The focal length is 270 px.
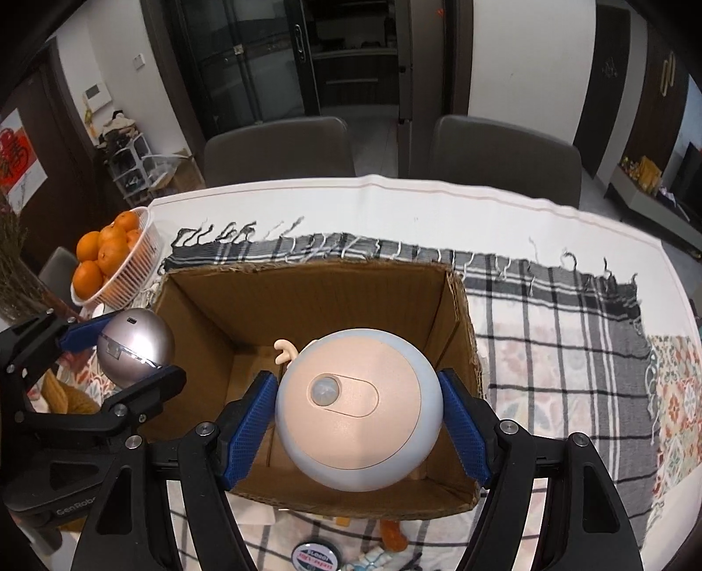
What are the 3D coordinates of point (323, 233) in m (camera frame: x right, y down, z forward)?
(-0.048, -0.104, 0.400)

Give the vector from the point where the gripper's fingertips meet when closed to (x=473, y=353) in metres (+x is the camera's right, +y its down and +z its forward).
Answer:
(0.063, -0.009, 0.006)

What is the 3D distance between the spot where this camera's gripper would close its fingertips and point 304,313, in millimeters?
113

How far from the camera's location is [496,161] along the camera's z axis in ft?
1.477

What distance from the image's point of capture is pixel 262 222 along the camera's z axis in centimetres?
44.6

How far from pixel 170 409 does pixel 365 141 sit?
2.326m

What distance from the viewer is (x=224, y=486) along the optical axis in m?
0.058

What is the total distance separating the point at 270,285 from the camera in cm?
19.7

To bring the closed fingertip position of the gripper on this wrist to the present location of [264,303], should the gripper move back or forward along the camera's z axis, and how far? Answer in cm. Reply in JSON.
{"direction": "forward", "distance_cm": 9.1}

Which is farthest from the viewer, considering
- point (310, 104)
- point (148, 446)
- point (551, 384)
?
point (310, 104)

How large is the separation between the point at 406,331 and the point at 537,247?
302 mm

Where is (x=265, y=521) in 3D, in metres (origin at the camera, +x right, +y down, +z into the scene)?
(-0.087, 0.212, 0.188)

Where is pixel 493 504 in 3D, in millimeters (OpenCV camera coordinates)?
(33, 48, 45)

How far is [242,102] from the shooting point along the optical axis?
110.5 centimetres

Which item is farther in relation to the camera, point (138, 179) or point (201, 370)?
point (138, 179)

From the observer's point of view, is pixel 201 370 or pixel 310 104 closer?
pixel 201 370

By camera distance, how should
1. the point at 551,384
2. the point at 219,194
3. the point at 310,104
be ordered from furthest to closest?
1. the point at 310,104
2. the point at 219,194
3. the point at 551,384

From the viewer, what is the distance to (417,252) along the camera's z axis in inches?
14.52

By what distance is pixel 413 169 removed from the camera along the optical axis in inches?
59.85

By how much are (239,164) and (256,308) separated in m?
0.467

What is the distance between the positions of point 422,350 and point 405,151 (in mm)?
1520

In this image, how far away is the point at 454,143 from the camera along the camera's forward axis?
1.486 feet

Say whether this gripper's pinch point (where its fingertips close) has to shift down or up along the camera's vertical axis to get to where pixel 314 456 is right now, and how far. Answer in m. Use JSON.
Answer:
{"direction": "down", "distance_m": 0.020}

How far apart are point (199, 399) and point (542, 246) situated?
1.710ft

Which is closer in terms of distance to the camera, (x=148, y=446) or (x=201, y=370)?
(x=148, y=446)

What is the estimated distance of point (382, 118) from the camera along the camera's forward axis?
7.494 feet

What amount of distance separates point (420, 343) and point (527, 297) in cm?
18.6
